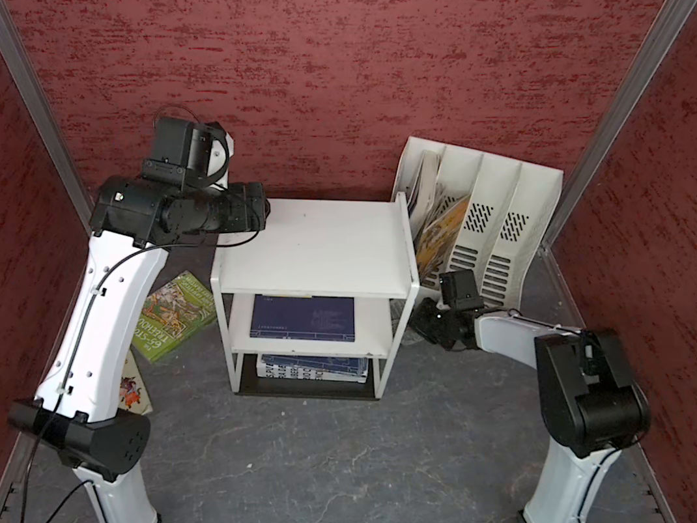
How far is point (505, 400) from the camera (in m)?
0.94
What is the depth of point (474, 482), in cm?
84.4
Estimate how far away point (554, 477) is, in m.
0.60
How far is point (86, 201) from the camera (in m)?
1.17
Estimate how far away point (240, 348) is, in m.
0.82
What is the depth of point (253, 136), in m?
1.05
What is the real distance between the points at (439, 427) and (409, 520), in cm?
18.3
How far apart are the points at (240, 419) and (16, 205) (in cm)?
60.7
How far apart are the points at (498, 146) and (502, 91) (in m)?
0.14
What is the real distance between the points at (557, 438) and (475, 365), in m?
0.45
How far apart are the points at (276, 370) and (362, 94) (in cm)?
58.9
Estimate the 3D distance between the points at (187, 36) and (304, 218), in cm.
42.7
